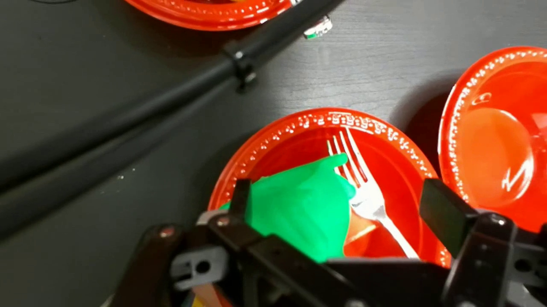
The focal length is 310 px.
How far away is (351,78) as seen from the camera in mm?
276

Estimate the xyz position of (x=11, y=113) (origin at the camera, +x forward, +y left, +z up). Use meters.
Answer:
(0.225, 0.189, 0.029)

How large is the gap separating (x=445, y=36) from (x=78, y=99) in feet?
1.05

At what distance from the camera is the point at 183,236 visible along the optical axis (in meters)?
0.11

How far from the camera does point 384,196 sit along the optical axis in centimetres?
24.6

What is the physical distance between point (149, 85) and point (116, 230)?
0.371 feet

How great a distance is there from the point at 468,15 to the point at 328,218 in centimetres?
26.1

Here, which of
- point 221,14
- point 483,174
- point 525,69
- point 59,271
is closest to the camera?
point 221,14

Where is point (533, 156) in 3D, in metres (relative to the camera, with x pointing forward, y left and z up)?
(0.304, -0.249, -0.002)

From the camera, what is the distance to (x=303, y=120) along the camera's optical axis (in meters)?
0.21

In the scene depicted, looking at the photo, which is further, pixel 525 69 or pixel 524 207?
pixel 524 207

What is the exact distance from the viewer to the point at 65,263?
0.743 ft

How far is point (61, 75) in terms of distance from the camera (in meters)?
0.23

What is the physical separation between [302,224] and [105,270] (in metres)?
0.16

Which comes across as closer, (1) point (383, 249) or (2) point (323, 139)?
(2) point (323, 139)

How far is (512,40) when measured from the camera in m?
0.31

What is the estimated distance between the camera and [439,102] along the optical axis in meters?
0.29

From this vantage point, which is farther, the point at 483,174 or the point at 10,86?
the point at 483,174

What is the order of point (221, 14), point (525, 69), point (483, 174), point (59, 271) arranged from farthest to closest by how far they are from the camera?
point (483, 174) > point (525, 69) > point (59, 271) > point (221, 14)

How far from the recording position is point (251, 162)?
8.12 inches

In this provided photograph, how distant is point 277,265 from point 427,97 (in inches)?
10.19

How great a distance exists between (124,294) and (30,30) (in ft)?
0.79

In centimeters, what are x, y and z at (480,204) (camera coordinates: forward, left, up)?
(29.1, -18.9, -4.6)
